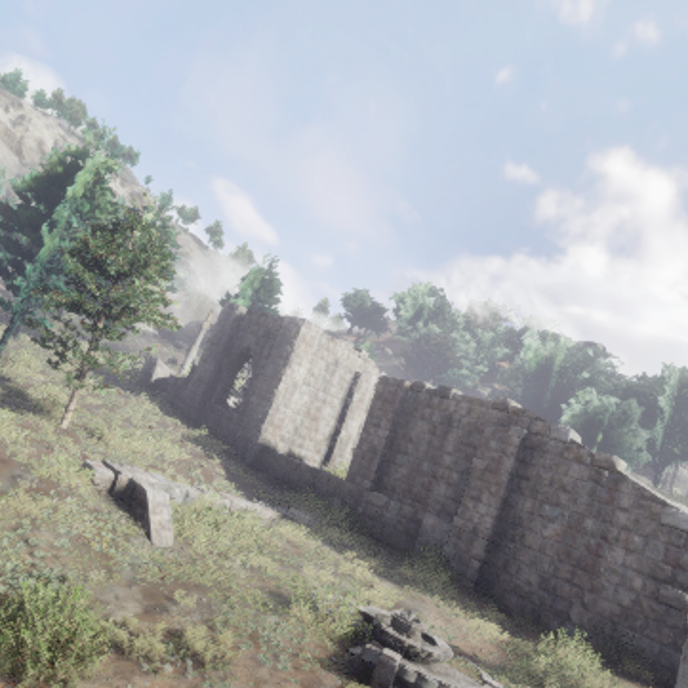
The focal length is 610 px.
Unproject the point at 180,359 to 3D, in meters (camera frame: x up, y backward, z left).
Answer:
(-1.60, -55.41, 15.45)

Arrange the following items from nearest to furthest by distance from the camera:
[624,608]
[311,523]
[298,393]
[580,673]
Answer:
[580,673], [624,608], [311,523], [298,393]

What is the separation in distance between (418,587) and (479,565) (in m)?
2.48

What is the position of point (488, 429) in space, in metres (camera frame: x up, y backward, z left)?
(-2.86, -20.40, -4.58)

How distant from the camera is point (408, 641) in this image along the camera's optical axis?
482 inches

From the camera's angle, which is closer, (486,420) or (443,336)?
(486,420)

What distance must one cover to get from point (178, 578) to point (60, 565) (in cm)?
265

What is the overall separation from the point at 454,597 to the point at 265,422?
38.2 feet

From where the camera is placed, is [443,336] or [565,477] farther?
[443,336]

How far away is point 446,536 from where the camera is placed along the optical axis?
66.0 feet

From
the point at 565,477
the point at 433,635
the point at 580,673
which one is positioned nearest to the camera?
the point at 433,635

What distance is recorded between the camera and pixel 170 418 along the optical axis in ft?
88.9

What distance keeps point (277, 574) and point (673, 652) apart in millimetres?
9812

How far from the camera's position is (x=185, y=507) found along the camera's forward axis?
17234 mm

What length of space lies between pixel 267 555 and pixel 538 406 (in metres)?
48.9

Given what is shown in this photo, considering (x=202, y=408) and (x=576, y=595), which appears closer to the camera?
(x=576, y=595)

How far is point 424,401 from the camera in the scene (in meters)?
22.9

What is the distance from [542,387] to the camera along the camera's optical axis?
60619 millimetres

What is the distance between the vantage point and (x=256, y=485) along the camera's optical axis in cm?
2314

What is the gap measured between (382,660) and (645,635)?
28.1 ft

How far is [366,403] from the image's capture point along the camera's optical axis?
31.6 meters

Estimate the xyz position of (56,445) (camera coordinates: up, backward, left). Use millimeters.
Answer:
(-3018, -17024, 8486)

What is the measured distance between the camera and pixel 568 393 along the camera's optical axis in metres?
59.9
